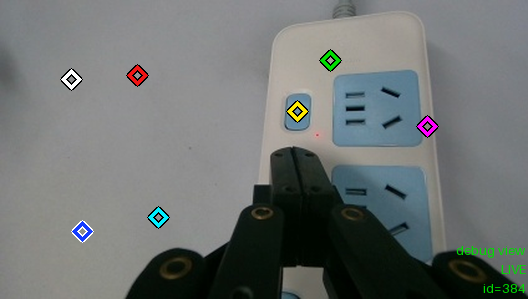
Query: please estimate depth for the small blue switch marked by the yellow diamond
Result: 12.2 centimeters
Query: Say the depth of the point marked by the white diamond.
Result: 22.5 centimeters
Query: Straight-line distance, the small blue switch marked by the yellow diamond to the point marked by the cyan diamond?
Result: 10.3 centimeters
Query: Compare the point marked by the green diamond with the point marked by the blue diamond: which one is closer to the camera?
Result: the point marked by the green diamond
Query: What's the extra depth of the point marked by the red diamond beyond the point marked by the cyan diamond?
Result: 4.3 centimeters
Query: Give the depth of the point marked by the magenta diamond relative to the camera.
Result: 10.5 centimeters
